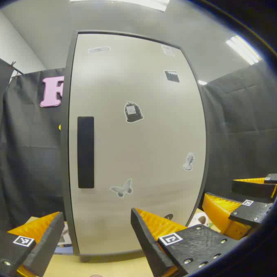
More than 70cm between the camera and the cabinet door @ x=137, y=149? Nope
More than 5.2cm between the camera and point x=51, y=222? Yep
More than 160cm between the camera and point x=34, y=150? Nope
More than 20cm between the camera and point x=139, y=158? Yep
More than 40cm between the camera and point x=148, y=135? Nope
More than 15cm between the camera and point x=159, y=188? Yep
